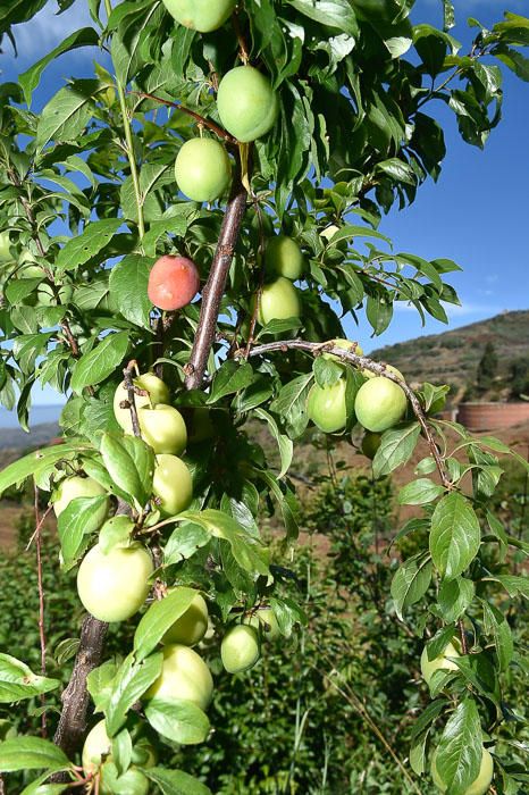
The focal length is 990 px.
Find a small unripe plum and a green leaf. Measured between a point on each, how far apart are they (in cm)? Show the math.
Small unripe plum: pixel (115, 582), depth ≈ 48.9 cm
Green leaf: pixel (460, 749), depth ≈ 57.3 cm
Offset across the image ≈ 21.7 cm
Depth offset = 57.3 - 48.9 = 8.4 cm
Total distance = √(offset across the image² + depth offset²) = √(21.7² + 8.4²) = 23.3 cm
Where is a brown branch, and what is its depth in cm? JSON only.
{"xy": [217, 284], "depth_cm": 58.8}
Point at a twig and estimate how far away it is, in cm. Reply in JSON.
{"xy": [40, 602], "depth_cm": 69.0}
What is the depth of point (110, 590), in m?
0.49
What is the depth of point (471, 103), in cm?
77.1
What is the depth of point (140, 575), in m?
0.49
